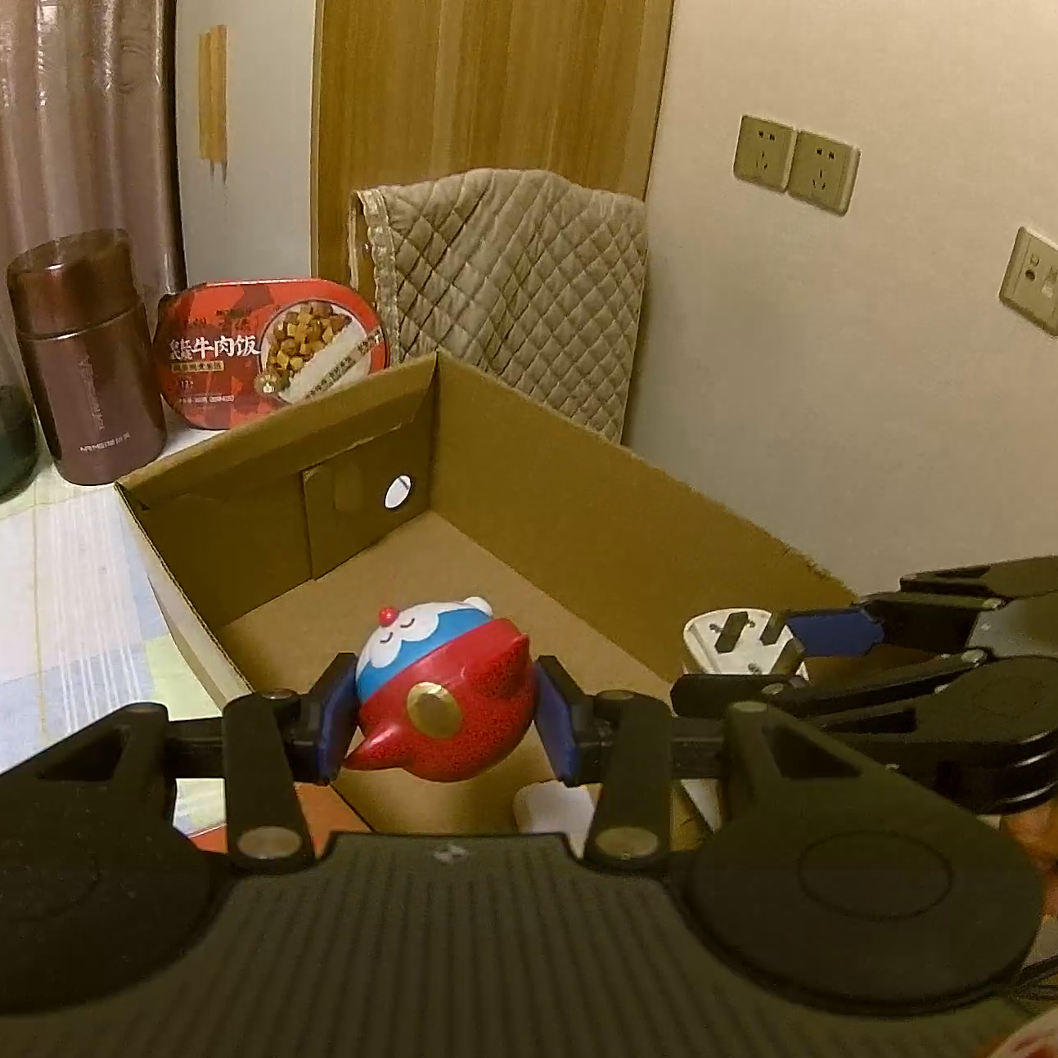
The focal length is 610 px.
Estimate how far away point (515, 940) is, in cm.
4.7
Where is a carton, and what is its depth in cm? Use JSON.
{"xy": [272, 544], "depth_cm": 35.2}
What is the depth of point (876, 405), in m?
0.603
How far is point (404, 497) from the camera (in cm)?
42.7
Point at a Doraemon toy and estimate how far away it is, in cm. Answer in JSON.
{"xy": [445, 677], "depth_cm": 12.6}
